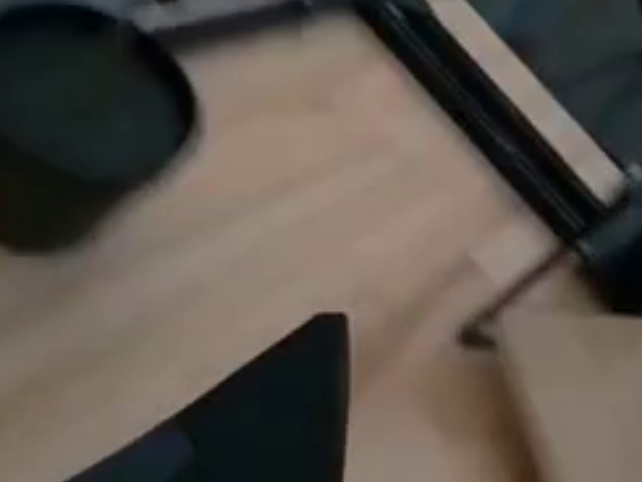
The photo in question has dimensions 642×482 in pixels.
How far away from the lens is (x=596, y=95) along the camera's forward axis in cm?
283.2

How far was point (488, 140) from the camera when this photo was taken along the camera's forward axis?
776mm

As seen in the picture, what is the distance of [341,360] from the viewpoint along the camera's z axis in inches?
3.84

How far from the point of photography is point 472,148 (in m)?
0.773

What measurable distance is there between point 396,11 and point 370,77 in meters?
0.098

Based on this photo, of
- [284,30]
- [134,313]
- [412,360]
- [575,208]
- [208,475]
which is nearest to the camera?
[208,475]

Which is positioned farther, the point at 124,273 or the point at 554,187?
the point at 554,187

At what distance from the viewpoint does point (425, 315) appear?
61.5cm

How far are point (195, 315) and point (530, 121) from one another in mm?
454

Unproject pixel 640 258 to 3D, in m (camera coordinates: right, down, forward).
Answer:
(0.281, 0.015, 0.719)

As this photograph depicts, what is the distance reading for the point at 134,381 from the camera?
475 millimetres

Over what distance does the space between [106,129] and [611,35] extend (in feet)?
10.214

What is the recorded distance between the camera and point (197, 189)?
575 millimetres

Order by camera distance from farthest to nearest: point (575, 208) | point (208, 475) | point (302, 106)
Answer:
point (575, 208) > point (302, 106) > point (208, 475)

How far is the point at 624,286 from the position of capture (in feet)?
2.391

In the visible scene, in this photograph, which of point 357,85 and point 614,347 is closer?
point 614,347

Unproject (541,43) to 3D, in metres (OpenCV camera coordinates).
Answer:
(0.764, -0.687, 2.854)

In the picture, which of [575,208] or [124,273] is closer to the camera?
[124,273]

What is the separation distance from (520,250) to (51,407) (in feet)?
1.362

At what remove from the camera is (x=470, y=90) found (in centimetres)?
80.7

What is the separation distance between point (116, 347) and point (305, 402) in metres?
0.416

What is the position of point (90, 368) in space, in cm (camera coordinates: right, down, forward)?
(-11.9, 6.6, 46.6)

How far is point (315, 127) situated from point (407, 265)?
0.134 m
